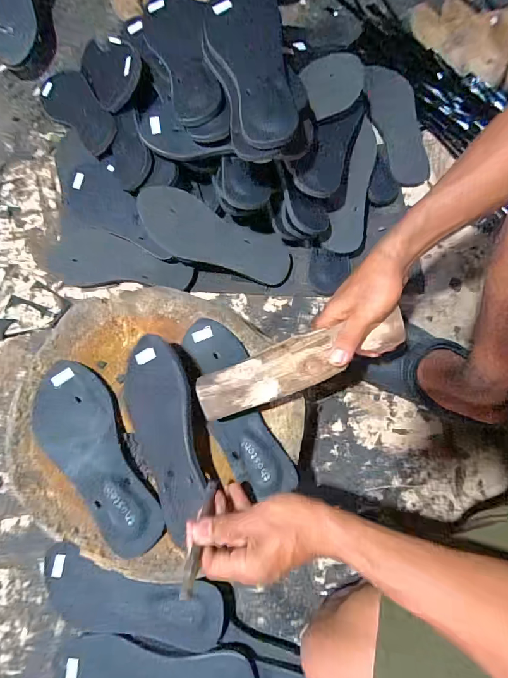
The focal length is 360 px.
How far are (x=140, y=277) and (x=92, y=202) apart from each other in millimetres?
142

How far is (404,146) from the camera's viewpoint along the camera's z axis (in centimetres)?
63.5

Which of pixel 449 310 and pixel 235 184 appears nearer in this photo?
pixel 235 184

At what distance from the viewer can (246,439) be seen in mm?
443

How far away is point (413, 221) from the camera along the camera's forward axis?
14.45 inches

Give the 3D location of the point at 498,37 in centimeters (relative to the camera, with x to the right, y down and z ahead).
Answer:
(43.3, -53.4, 64.6)

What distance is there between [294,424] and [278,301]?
20.5 centimetres

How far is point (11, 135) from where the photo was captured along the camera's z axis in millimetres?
634

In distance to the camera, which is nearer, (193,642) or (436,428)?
(193,642)

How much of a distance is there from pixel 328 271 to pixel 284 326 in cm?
11.5

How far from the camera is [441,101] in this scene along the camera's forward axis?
64.0 centimetres

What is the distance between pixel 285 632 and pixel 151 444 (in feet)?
0.938

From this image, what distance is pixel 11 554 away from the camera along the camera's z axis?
18.86 inches

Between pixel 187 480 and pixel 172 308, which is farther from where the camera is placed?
pixel 172 308

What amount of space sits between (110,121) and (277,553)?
0.626m

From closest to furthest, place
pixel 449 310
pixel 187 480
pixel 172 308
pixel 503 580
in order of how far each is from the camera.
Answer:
pixel 503 580, pixel 187 480, pixel 172 308, pixel 449 310

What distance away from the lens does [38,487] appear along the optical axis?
0.428 m

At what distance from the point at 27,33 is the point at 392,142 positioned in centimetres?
66.5

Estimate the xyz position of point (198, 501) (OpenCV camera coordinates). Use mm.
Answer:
(-61, 177, 396)

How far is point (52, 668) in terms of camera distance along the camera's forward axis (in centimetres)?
44.0

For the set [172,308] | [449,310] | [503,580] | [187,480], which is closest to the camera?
[503,580]

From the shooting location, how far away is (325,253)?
1.881 feet

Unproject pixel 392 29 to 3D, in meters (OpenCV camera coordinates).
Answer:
(0.254, -0.566, 0.666)
